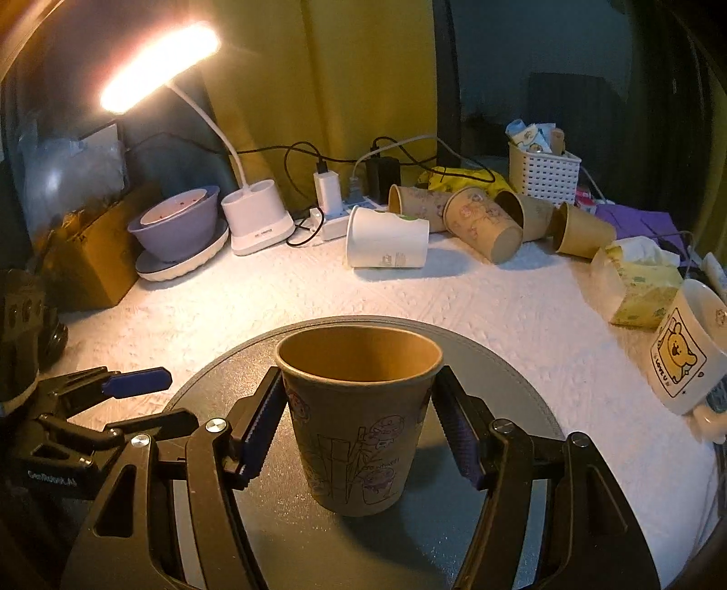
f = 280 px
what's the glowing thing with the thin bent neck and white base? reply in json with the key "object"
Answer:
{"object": "desk lamp"}
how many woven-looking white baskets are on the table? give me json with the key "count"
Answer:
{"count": 1}
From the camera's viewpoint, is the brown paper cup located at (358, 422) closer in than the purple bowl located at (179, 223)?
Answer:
yep
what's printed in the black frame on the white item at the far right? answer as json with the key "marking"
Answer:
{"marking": "a yellow cartoon bear"}
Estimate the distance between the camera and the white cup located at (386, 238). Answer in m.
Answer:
around 0.277 m
